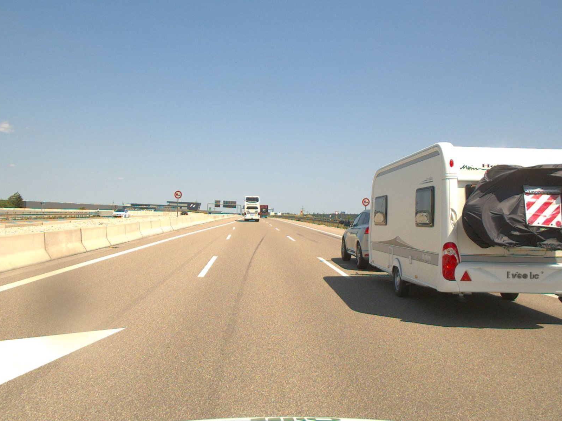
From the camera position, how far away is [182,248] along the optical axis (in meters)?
22.7

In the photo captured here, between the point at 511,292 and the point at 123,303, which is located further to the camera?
the point at 123,303

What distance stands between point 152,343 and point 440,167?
4767mm

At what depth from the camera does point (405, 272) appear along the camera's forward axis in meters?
10.3

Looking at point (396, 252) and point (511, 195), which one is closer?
point (511, 195)

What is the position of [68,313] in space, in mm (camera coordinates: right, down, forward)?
(-3061, 1414, 8096)

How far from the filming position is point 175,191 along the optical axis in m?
54.8

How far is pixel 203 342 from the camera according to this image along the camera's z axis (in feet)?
21.7

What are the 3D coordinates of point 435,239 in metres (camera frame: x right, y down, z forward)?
(2.34, 0.42, 8.67)

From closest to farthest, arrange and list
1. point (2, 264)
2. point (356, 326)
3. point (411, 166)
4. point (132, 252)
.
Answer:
point (356, 326) < point (411, 166) < point (2, 264) < point (132, 252)

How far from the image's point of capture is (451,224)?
23.5 feet

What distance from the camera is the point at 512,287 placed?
696cm

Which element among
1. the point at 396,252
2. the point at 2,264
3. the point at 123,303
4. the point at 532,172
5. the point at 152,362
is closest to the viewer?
the point at 152,362

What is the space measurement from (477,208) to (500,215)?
0.29m

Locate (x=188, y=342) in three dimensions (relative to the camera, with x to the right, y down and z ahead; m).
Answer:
(-1.08, 1.47, 6.60)

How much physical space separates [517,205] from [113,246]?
63.4 ft

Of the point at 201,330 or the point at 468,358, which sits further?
the point at 201,330

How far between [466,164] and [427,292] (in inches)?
102

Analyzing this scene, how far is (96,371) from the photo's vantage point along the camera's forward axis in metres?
5.38

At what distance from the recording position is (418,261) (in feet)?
31.3

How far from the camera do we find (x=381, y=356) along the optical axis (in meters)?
6.07

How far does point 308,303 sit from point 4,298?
510 cm

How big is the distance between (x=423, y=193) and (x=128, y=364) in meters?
5.68
